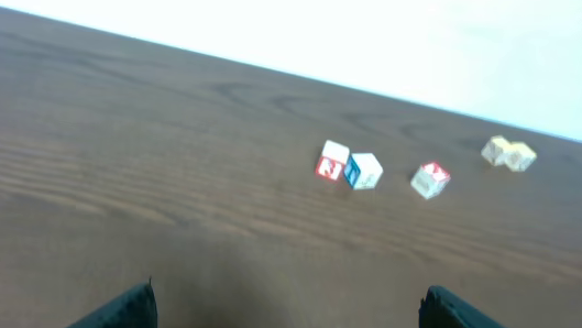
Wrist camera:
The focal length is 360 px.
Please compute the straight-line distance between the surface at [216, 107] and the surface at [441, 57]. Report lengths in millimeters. 370
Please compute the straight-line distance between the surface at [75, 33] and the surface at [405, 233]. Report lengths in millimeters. 535
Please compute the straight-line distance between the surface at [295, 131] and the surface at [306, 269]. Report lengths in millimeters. 210
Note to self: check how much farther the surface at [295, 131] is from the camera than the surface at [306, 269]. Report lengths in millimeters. 157
